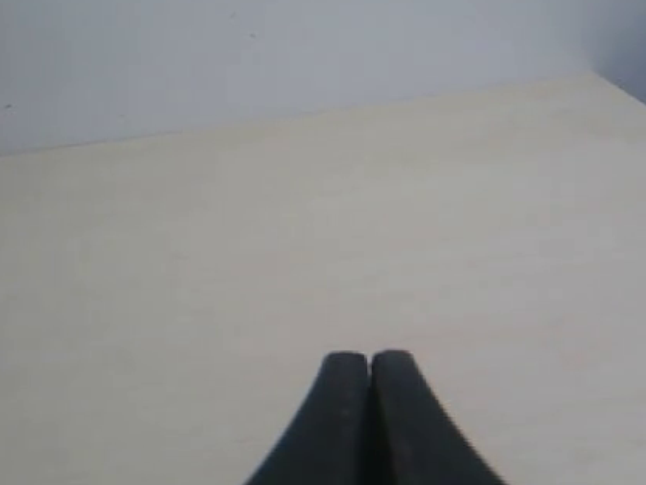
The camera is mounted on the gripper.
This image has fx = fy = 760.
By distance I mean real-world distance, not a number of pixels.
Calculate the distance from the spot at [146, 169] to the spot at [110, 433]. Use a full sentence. The Euclidean distance from the spot at [146, 169] to the spot at [110, 433] measures 0.276 metres.
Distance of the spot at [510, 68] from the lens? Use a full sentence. The camera is separated from the spot at [510, 68] by 0.699 metres.
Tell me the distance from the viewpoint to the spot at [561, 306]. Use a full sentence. The camera sees the spot at [561, 306] at a depth of 0.435 metres.
